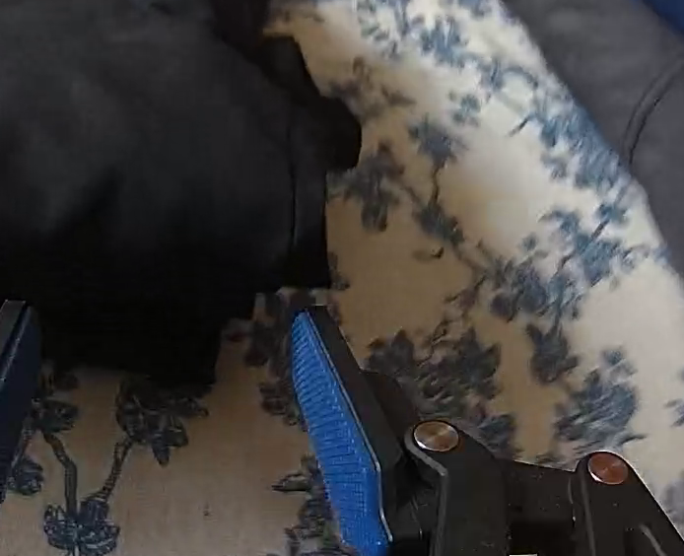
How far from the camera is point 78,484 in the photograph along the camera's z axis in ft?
0.449

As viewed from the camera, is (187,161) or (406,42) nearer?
(187,161)

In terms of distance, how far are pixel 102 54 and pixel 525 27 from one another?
0.286 m

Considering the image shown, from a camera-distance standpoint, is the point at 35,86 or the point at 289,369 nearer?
the point at 35,86

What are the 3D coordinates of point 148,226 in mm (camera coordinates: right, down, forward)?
(-40, -10, 120)

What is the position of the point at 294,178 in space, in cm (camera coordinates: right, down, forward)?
(-1.0, -2.1, 12.9)

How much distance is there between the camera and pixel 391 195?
0.240m

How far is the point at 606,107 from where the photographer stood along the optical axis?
0.850ft

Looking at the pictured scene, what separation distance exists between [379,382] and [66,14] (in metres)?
0.140

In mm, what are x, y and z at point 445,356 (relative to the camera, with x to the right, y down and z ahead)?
(34, 26, 195)

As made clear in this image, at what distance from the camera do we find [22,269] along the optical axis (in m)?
0.118

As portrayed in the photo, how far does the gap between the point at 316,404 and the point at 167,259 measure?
4.5cm

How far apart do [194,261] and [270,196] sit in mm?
21

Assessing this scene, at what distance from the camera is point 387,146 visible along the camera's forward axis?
0.262 meters

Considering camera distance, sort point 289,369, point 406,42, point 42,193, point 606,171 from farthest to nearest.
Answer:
point 406,42 → point 606,171 → point 289,369 → point 42,193

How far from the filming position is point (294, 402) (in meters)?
0.169

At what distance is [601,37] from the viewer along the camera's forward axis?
257 mm

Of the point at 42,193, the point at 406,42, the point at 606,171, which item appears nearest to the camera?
the point at 42,193

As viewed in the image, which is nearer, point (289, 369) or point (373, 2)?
point (289, 369)

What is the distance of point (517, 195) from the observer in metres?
0.251

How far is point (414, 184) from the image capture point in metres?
0.247

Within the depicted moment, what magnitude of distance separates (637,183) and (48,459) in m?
0.258

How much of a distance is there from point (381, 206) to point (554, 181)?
0.086m
